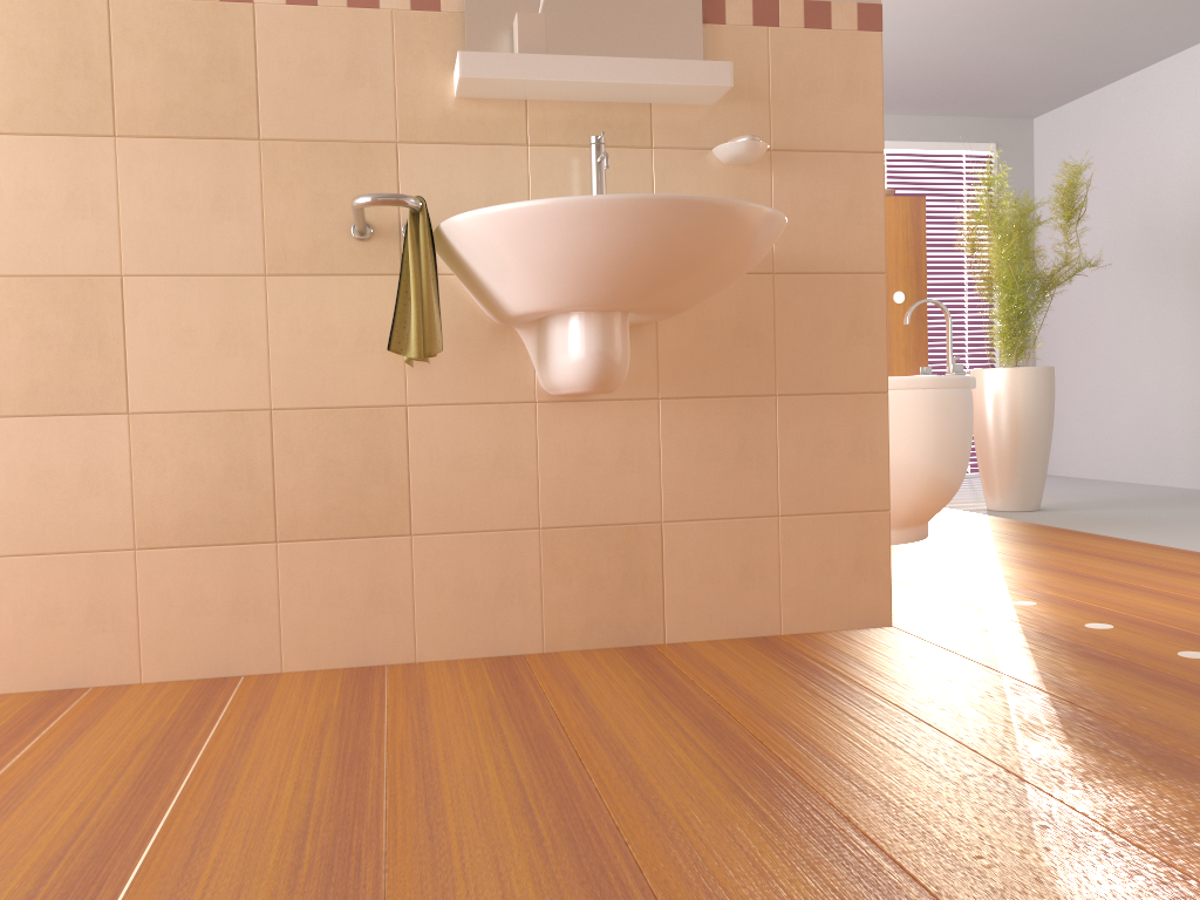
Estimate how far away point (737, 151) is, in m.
2.196
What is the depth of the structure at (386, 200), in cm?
195.1
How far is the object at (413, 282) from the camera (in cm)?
196.4
